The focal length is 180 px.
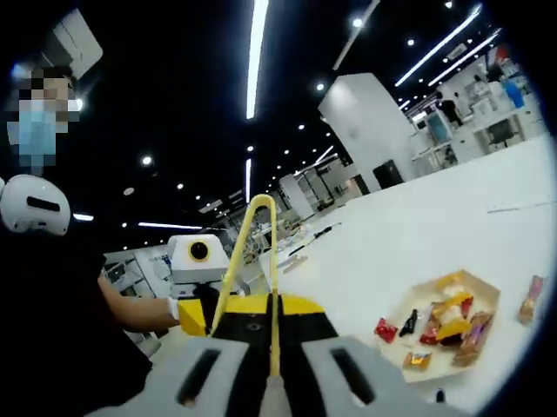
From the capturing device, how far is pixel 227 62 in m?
1.557

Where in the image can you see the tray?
(489, 294)

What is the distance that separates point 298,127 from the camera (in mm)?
3803

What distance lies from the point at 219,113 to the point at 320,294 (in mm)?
2760

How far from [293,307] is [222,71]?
2484 mm

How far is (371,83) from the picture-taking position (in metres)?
2.409

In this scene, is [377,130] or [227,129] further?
[227,129]

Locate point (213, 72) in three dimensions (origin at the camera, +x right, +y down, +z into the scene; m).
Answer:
(-0.732, -1.706, 1.620)

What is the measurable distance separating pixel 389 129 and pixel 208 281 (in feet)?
10.667

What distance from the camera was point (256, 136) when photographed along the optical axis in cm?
344.8

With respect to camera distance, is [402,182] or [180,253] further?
[402,182]

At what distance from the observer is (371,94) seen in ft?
7.771

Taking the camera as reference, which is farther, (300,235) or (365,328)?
(300,235)

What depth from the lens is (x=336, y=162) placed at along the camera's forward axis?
5.019 metres

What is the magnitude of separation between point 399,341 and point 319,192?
5.357 m

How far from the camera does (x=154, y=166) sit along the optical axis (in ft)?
8.530

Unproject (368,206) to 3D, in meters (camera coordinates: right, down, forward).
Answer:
(0.671, -0.056, 1.188)

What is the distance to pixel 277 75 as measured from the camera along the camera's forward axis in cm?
210.9
